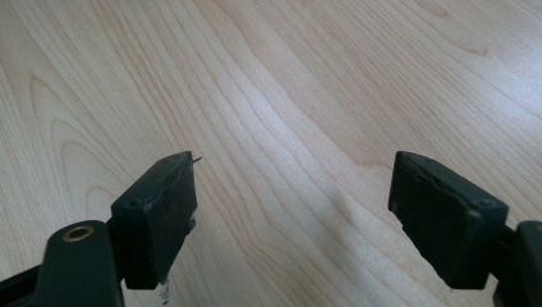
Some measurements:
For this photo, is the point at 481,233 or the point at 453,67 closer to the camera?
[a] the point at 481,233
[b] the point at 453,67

a

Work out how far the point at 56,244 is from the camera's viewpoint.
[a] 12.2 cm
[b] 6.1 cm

b

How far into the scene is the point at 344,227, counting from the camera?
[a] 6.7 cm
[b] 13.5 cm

b

